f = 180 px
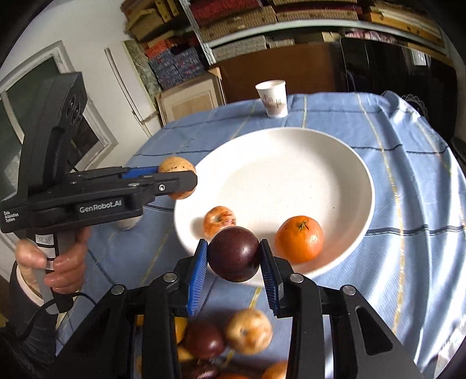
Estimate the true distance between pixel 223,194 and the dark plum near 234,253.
165 millimetres or so.

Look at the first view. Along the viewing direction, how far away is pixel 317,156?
About 247 millimetres.

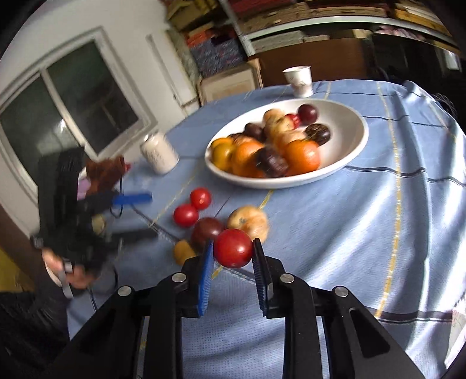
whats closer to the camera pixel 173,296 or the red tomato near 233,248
Closer: pixel 173,296

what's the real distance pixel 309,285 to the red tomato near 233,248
approx 77 millimetres

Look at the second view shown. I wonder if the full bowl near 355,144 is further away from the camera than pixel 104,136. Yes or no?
no

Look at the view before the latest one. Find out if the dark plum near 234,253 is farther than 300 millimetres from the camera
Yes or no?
no

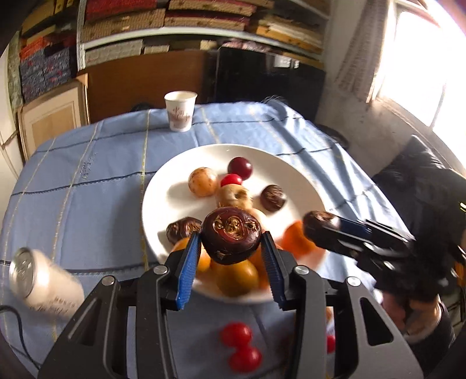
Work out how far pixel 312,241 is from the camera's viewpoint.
Somewhere near 140 millimetres.

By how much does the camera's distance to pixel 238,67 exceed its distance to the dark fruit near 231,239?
By about 845 millimetres.

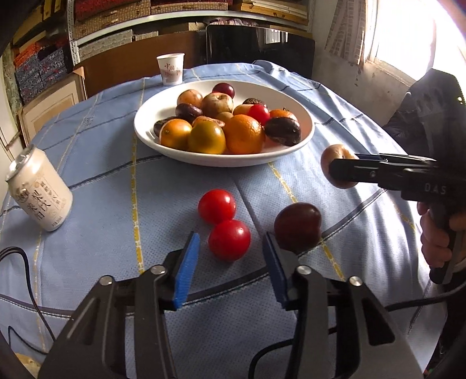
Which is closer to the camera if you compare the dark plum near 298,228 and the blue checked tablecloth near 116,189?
The dark plum is in front.

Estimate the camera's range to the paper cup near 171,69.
Estimated at 353 millimetres.

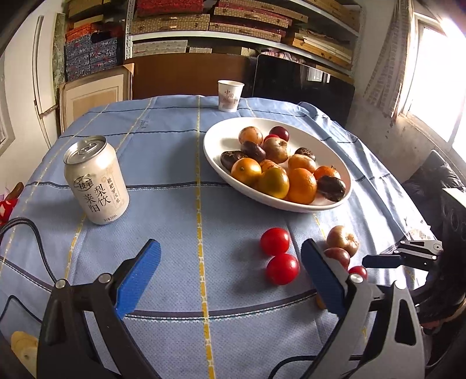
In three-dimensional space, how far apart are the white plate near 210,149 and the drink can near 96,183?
Around 168 millimetres.

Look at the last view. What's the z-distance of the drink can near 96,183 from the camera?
I'd estimate 137 millimetres.

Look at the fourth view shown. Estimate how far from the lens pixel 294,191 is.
That's 185 millimetres.

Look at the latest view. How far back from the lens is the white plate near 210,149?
Looks like 261 millimetres.

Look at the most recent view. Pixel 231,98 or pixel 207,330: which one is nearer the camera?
Pixel 207,330 is nearer the lens.

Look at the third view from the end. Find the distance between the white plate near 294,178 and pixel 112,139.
About 407 millimetres apart.

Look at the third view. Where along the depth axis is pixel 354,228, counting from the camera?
It's about 152 millimetres away.

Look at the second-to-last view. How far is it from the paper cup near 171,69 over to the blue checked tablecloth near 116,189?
It comes to 353 millimetres.

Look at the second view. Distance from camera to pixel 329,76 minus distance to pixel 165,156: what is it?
551 millimetres behind.

